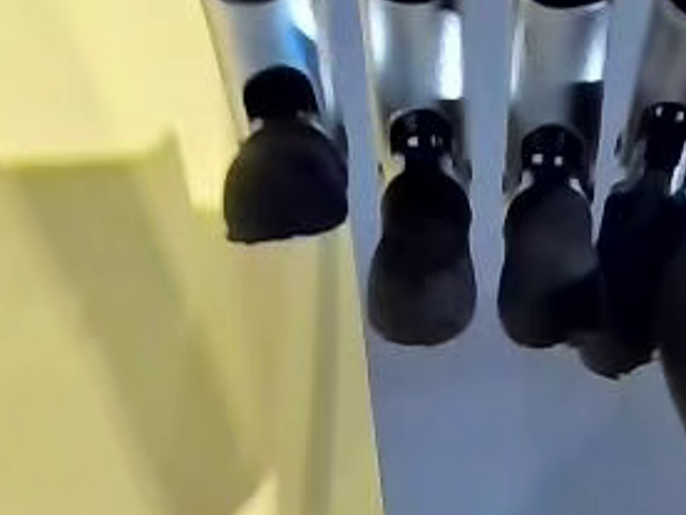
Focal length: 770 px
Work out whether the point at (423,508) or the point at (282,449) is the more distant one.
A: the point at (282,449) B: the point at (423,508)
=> B: the point at (423,508)
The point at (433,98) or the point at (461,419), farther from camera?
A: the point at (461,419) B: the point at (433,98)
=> A: the point at (461,419)
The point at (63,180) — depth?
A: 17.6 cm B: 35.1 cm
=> A: 17.6 cm
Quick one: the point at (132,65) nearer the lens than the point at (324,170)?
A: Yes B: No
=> B: No
